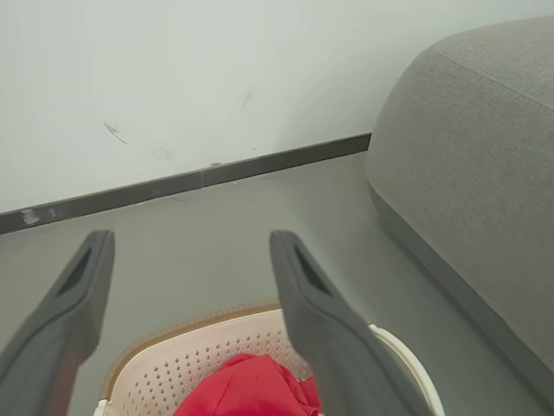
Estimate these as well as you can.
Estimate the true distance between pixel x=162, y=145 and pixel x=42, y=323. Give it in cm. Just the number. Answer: 74.8
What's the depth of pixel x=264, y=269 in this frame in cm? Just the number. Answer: 71.2
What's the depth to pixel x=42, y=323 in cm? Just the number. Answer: 7.0
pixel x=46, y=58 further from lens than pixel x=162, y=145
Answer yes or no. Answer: No
